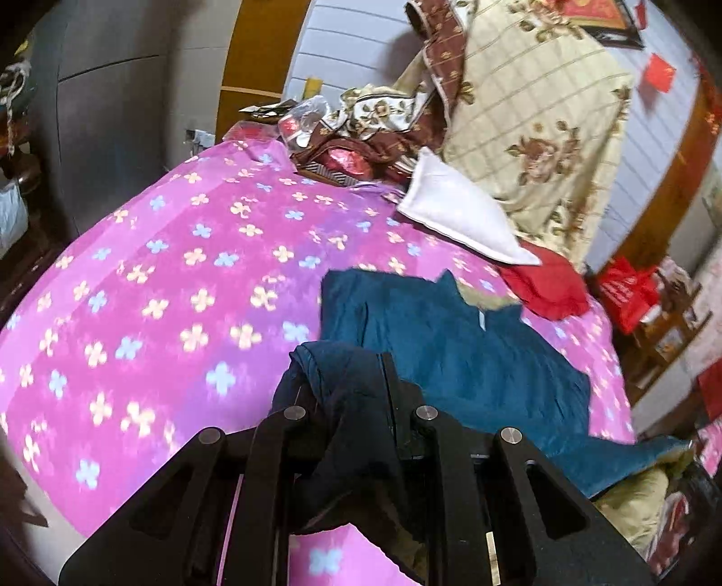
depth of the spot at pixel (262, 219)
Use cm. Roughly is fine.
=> 51 cm
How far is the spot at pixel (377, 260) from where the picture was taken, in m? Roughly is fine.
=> 0.54 m
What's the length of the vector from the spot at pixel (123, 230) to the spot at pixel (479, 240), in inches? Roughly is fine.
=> 32 in
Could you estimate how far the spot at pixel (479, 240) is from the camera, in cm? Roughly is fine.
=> 66 cm
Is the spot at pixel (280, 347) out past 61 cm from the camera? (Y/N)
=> N
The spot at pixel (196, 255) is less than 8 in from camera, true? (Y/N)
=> N
